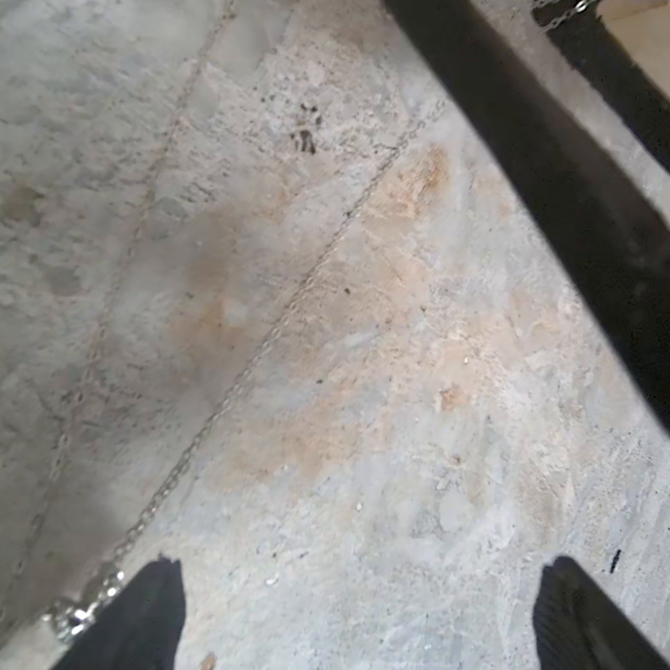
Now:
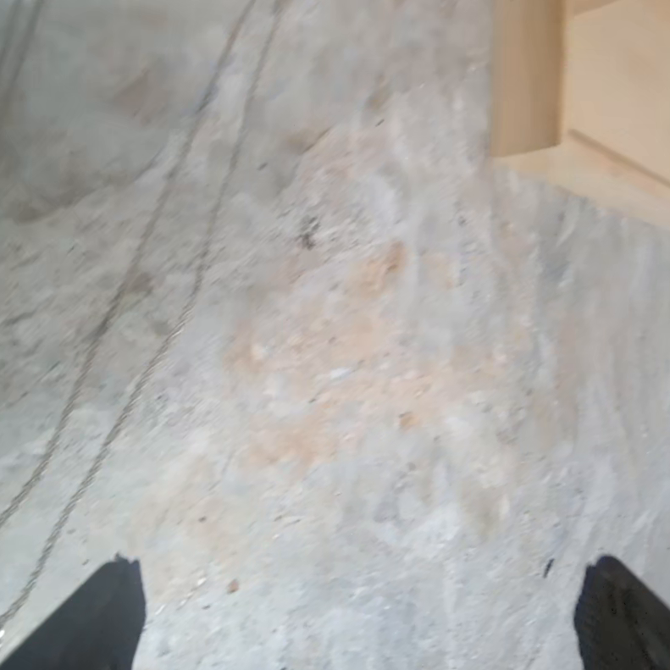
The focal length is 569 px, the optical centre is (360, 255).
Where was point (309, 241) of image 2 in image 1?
[310, 143]
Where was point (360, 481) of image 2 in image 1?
[390, 487]
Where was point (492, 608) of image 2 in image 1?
hidden
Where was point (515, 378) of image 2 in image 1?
[582, 332]
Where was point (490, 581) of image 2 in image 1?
hidden
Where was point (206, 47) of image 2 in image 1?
out of view
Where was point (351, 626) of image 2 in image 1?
out of view
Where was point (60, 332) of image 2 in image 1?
out of view
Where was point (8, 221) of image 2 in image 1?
out of view
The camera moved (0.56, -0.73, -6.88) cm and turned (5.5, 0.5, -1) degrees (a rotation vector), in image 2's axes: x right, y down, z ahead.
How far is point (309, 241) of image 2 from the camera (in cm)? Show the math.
In image 1: (310, 143)
Lens distortion: small, but non-square pixels can throw off triangulation
Depth ~ 20.3 cm
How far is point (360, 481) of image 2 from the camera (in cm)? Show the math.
In image 1: (390, 487)
Lens distortion: small, but non-square pixels can throw off triangulation
Depth ~ 21.6 cm
